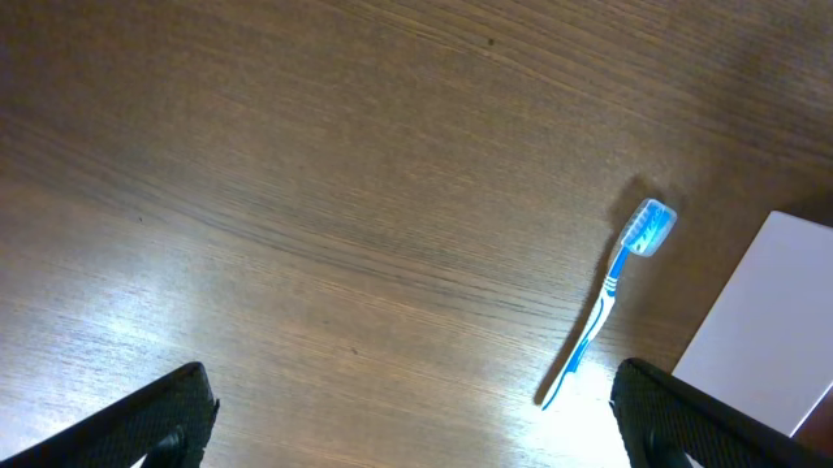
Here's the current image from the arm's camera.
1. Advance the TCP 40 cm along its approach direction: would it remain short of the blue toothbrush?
No.
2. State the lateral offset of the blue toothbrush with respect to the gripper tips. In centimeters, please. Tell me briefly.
Maybe 15.5 cm to the right.
